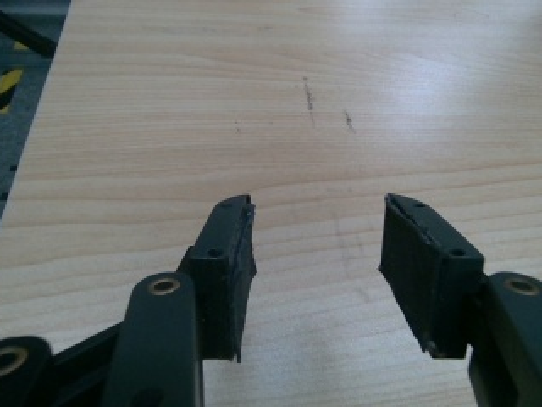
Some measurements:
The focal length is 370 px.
(1) camera to the point at (402, 66) longer than camera to the point at (124, 273)?
(1) No (2) Yes
Solution: 2
(2) camera to the point at (395, 136) longer than camera to the point at (287, 255)?
(1) Yes (2) No
Solution: 1
(3) camera to the point at (146, 158) longer than camera to the point at (493, 107)?
(1) No (2) Yes
Solution: 1
(4) Quick one: depth of the point at (495, 375)?
(1) 0.9 inches (2) 1.5 inches (3) 2.6 inches (4) 4.4 inches
Solution: 3
(5) The point at (495, 375) to the point at (395, 136), how far?
(1) 11.5 inches (2) 1.8 inches (3) 6.2 inches (4) 3.4 inches
Solution: 3
(6) Compute the norm of the vector from the point at (402, 66) to the point at (287, 255).
(1) 13.4 inches (2) 3.0 inches (3) 6.3 inches
Solution: 3
(7) how far is the point at (124, 273) from the point at (493, 107) in real life
(1) 3.0 inches (2) 1.7 inches (3) 9.1 inches (4) 5.2 inches
Solution: 3
